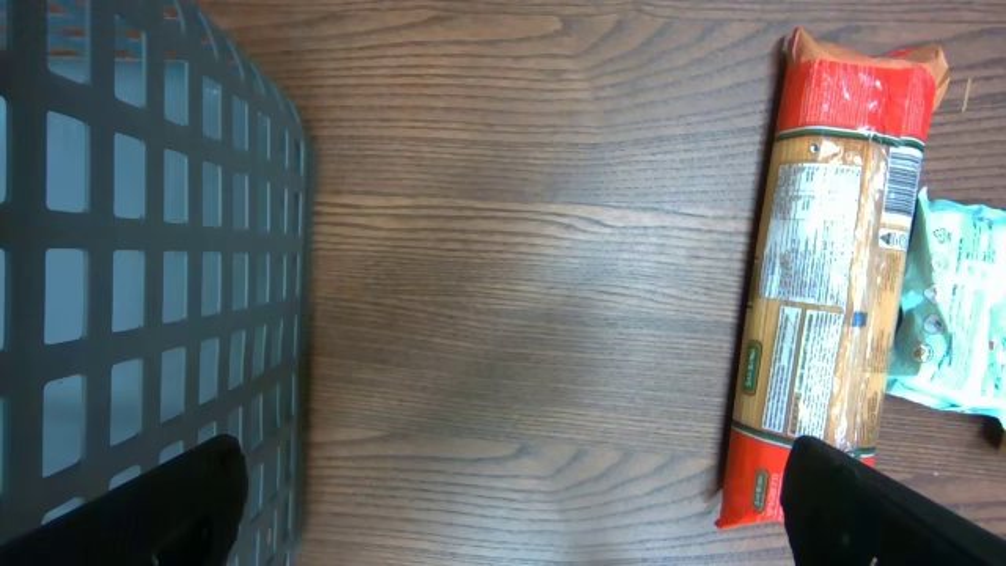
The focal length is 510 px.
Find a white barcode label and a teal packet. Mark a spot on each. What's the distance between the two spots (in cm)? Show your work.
White barcode label: pixel (906, 156), depth: about 28.7 cm
Teal packet: pixel (948, 360), depth: about 29.1 cm
Difference in the image plane: about 12.0 cm
Depth difference = 29.1 - 28.7 = 0.4 cm
Distance = sqrt(difference in the image plane^2 + depth difference^2) = sqrt(12.0^2 + 0.4^2) = 12.0 cm
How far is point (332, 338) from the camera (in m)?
0.35
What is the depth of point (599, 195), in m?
0.34
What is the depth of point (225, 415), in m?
0.23
